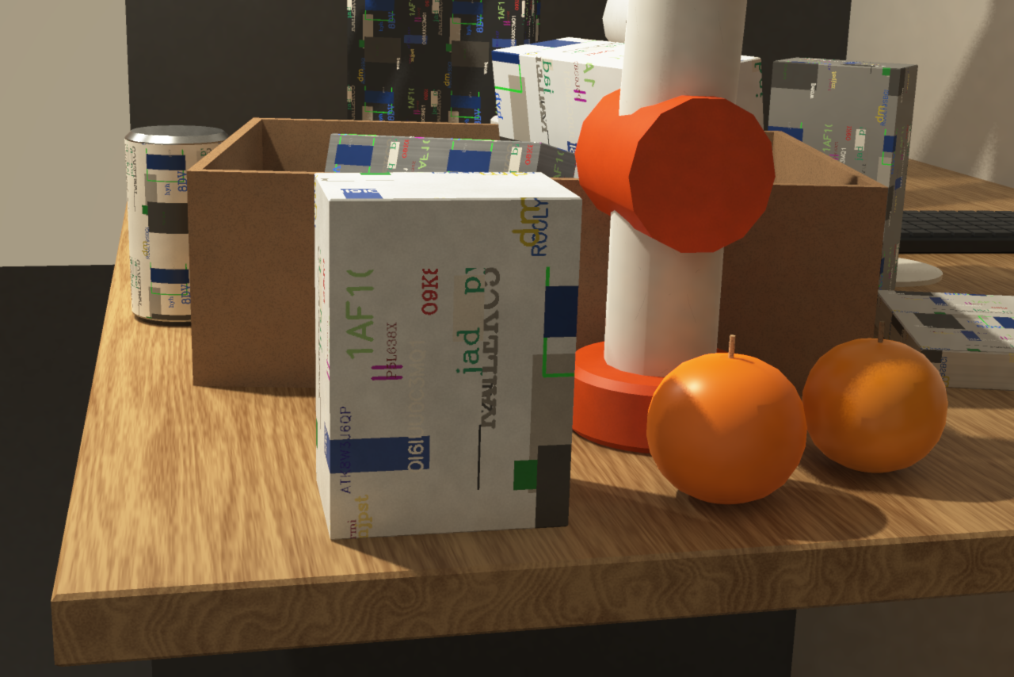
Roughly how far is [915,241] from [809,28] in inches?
33.17

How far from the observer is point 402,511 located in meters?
0.585

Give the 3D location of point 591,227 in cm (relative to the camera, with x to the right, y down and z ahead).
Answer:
(4.6, -6.0, 76.9)

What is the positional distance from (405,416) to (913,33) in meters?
1.421

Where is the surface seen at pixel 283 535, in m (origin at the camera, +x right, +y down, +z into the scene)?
(-0.093, 0.082, 0.586)

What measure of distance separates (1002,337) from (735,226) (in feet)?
0.857

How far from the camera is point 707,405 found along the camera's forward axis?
60.4 centimetres

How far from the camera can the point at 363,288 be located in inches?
21.93

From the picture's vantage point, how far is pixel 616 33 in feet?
4.048

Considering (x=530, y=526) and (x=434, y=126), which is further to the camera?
(x=434, y=126)

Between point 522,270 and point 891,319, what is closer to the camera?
point 522,270

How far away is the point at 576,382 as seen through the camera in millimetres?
711

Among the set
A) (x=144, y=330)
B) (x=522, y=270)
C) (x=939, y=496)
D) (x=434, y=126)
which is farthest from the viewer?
(x=434, y=126)

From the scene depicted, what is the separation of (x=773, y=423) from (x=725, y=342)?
0.619 feet

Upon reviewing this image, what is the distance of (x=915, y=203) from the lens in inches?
58.13

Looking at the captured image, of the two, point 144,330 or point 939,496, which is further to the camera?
point 144,330

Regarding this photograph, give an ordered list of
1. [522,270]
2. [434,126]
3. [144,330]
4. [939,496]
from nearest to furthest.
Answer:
[522,270]
[939,496]
[144,330]
[434,126]

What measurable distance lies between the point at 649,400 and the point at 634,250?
0.074 m

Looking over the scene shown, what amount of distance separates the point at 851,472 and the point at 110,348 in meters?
0.445

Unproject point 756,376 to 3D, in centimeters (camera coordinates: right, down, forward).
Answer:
(10.9, 1.7, 61.2)

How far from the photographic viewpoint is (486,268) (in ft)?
1.855

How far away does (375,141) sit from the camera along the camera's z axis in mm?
914

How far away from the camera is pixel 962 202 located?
4.891 feet
